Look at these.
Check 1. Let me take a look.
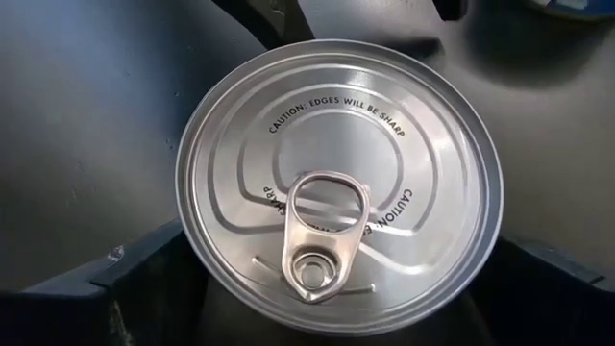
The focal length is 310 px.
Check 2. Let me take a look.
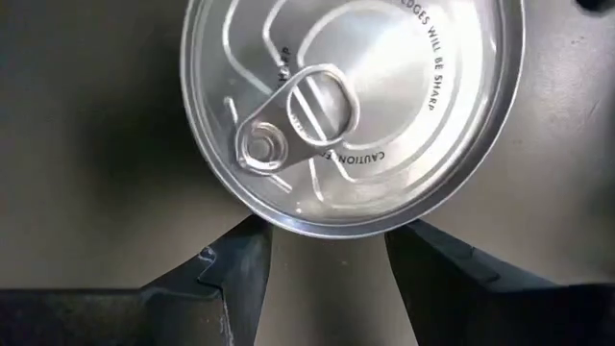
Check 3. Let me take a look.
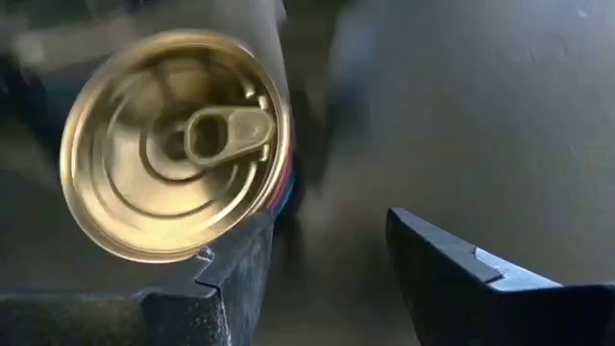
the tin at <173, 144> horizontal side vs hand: left
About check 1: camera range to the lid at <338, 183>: 3 in
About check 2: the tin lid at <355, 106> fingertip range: 2 in
